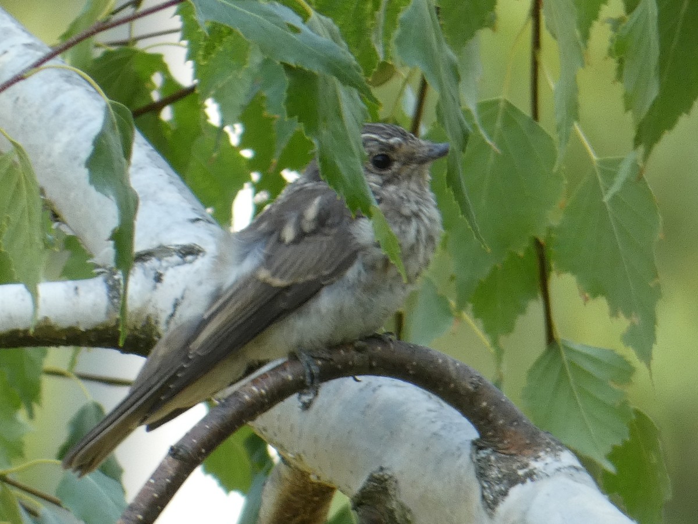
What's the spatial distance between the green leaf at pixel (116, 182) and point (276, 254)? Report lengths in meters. about 0.170 m
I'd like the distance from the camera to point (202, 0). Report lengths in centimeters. about 36.5 cm
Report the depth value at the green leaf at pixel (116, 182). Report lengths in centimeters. about 38.5 cm
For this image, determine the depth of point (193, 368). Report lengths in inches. about 19.8 in
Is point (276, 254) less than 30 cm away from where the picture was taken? no
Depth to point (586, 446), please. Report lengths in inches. about 19.4 in
